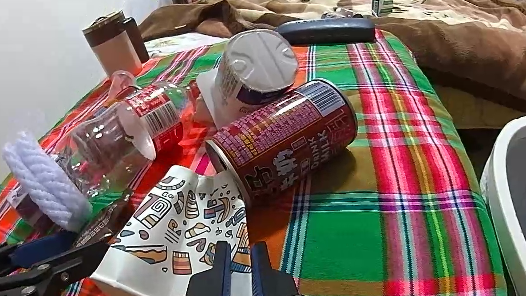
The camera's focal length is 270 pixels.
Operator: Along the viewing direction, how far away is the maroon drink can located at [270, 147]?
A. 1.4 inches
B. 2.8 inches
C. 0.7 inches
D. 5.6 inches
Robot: D
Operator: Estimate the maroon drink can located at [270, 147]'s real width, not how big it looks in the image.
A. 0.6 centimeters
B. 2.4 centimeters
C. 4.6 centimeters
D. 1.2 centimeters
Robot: C
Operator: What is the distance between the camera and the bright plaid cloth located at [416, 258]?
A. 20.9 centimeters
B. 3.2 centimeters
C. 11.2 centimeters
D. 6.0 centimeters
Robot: C
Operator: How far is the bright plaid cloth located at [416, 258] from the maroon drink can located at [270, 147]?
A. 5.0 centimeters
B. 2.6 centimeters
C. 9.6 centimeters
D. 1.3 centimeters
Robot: C
